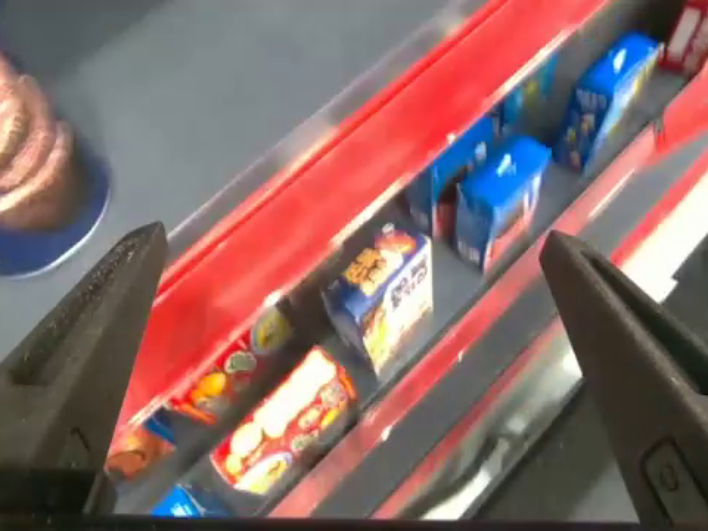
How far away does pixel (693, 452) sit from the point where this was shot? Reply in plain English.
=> It's about 0.078 metres away.
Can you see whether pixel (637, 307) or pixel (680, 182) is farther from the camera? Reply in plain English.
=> Farther: pixel (680, 182)
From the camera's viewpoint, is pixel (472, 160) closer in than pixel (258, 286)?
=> no
